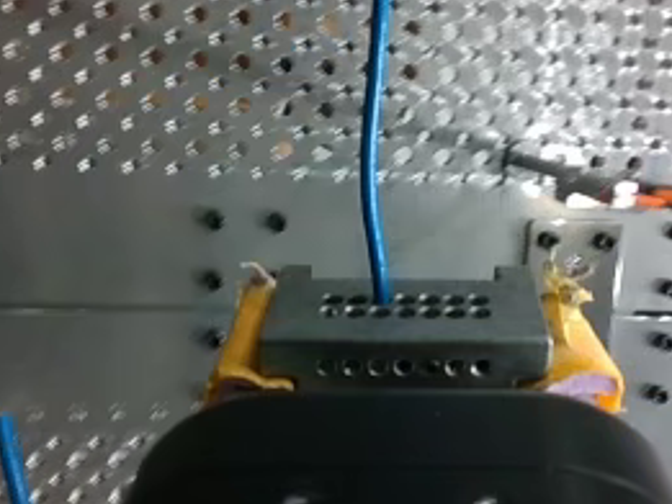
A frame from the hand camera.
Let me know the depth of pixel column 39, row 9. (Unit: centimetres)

Approx. 36.3 centimetres.

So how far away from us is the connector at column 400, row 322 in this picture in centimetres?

Approx. 11.7 centimetres.

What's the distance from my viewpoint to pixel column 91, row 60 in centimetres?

Approx. 36.9 centimetres.

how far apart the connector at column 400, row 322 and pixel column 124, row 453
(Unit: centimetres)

Approx. 32.9 centimetres.

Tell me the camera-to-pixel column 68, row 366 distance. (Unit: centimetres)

Approx. 39.9 centimetres.

